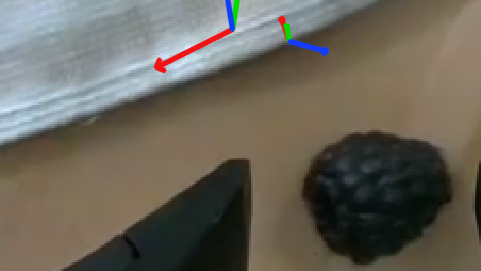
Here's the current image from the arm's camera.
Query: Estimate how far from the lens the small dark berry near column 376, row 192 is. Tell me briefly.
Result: Roughly 4.3in.
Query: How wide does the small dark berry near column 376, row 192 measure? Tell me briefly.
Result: 1.1in
